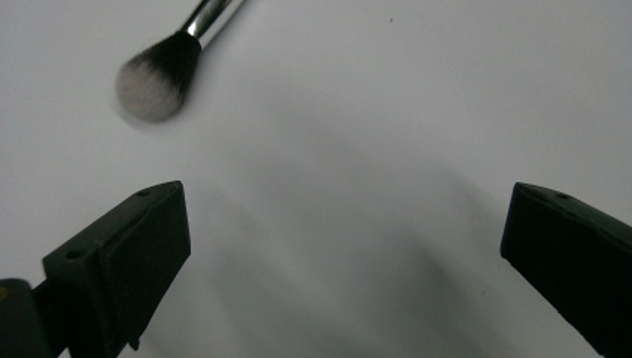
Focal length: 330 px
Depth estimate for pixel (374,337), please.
105 mm
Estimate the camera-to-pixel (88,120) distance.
124 mm
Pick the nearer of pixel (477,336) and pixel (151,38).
pixel (477,336)
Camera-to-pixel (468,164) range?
128 mm
